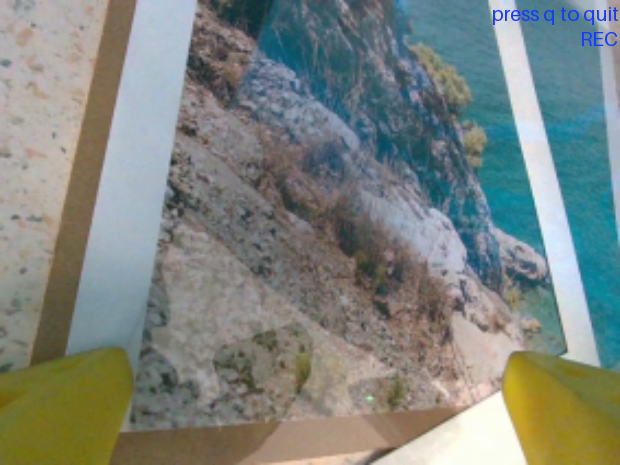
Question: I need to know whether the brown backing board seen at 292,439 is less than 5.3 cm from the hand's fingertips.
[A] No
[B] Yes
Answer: [B]

